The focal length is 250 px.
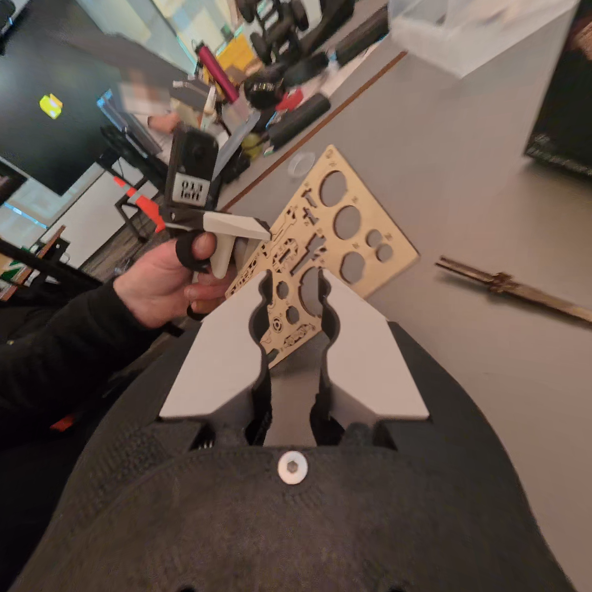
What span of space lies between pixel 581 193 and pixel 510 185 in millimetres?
42

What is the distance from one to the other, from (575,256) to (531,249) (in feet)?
0.07

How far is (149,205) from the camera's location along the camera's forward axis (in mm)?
3096

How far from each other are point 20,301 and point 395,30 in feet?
8.16

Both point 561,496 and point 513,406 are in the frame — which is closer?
point 561,496

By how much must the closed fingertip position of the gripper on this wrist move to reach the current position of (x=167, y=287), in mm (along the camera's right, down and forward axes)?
(-141, 6, 121)

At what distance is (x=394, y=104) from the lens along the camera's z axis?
0.36m

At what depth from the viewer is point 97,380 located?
0.32 m

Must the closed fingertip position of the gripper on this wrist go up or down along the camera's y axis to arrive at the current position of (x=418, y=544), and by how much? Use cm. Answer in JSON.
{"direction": "down", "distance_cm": 5.5}

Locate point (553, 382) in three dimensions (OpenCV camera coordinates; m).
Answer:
(0.130, 0.044, 0.125)

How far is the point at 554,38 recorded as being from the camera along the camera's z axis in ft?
0.82

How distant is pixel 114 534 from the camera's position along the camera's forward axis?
0.04 metres

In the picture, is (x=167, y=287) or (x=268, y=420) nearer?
(x=268, y=420)

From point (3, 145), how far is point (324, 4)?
343.8 cm

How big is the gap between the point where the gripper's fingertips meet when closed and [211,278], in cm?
13.9

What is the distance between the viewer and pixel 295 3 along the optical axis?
0.72 meters

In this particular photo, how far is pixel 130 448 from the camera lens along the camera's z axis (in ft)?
0.18

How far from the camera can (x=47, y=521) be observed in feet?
0.68

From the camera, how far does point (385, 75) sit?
1.385 feet

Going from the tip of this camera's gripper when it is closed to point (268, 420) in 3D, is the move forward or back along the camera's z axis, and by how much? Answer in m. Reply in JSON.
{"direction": "forward", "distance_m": 0.048}

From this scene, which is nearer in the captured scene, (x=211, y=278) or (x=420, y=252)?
(x=420, y=252)

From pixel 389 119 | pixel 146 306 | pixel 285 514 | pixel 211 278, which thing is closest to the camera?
pixel 285 514

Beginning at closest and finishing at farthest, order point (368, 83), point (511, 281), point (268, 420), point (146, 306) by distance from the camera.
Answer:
point (511, 281) → point (268, 420) → point (146, 306) → point (368, 83)

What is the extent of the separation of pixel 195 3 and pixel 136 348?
5.00 m

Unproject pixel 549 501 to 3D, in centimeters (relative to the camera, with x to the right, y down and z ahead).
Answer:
(10.9, 8.8, 10.7)

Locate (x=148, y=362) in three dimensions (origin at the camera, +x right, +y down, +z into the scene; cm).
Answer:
(-48.3, 21.7, 81.5)

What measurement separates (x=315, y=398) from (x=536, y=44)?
16.60 inches
